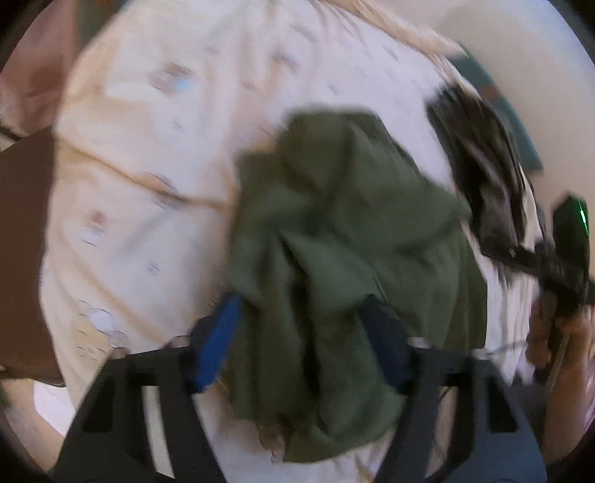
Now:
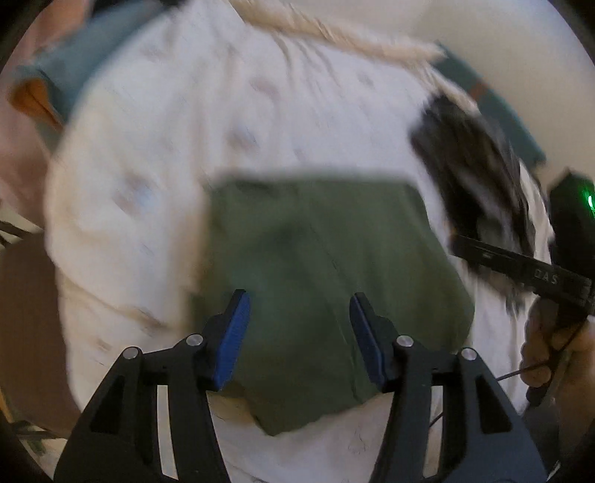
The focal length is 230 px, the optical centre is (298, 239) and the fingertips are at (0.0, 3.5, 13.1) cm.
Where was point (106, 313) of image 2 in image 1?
[116, 184]
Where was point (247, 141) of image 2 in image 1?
[290, 62]
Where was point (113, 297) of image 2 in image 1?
[130, 162]
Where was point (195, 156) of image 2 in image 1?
[239, 63]
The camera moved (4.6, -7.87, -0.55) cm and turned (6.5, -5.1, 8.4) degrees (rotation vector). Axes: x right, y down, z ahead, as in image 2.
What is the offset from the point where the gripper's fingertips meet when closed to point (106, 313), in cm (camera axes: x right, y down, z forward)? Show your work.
In image 1: (116, 184)
Lens distortion: too large to triangulate
Estimated depth ≈ 14.7 cm
Right of the camera ≈ -17.5 cm
Down from the camera ≈ 6.8 cm
From the fingertips = (right, down, depth) − fingertips = (-17.5, 6.8, 14.7) − (0.0, 3.5, 13.1) = (-17.5, 3.3, 1.6) cm
Between the fingers? no
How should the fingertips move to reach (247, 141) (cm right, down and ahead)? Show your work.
In image 1: (290, 62)
Lens distortion: too large to triangulate
Estimated depth ≈ 28.6 cm
Right of the camera ≈ -6.8 cm
Down from the camera ≈ -13.1 cm
From the fingertips = (right, down, depth) − fingertips = (-6.8, -13.1, 28.6) − (0.0, 3.5, 13.1) = (-6.8, -16.6, 15.5) cm
Between the fingers? no
